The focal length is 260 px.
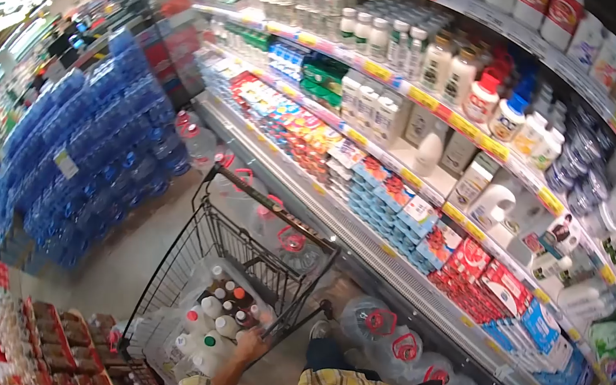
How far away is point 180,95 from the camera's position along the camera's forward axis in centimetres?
183.3

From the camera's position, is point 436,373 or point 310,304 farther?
point 310,304

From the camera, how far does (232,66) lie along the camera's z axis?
128.0 cm

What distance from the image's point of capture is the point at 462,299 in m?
0.848

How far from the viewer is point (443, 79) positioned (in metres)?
0.530

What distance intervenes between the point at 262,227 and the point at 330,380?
2.643ft

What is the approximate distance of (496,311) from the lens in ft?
2.259

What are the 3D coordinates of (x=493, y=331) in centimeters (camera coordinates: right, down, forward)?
(81.1, 61.4, 77.1)

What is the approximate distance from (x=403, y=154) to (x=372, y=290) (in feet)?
2.330

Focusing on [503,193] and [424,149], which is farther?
[424,149]

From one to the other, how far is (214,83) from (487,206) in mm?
1618

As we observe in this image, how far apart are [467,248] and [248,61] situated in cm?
135.1

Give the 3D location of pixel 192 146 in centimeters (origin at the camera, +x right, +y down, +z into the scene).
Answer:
(-80.0, -32.0, 161.9)

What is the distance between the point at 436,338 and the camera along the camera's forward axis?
3.267 feet

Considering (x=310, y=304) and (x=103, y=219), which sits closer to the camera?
(x=310, y=304)

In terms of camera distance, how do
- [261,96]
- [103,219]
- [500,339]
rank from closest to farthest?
[500,339]
[261,96]
[103,219]

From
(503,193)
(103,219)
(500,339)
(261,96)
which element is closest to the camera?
(503,193)

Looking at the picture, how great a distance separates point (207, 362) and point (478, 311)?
1.066 m

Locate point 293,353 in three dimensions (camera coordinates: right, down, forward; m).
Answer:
(-0.080, 0.847, 1.149)

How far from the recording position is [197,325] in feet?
2.458

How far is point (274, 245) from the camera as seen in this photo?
1161 mm

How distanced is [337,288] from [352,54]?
3.814 feet

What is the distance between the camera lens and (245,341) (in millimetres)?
584
